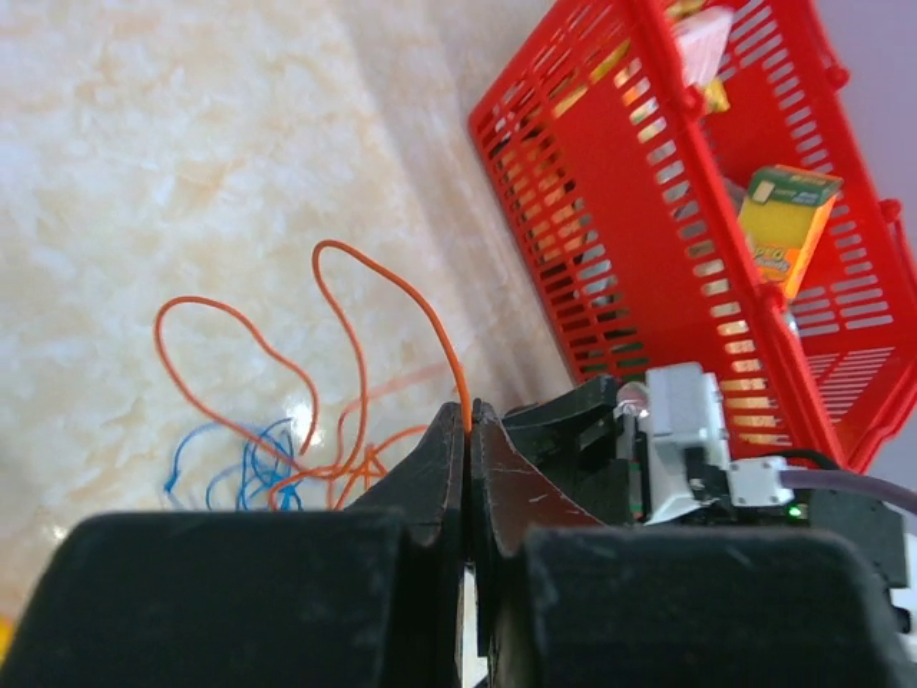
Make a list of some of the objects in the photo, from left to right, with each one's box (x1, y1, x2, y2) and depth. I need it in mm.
1. blue string: [163, 419, 304, 510], 398 mm
2. red plastic basket: [470, 0, 917, 472], 458 mm
3. yellow green box: [739, 165, 842, 300], 561 mm

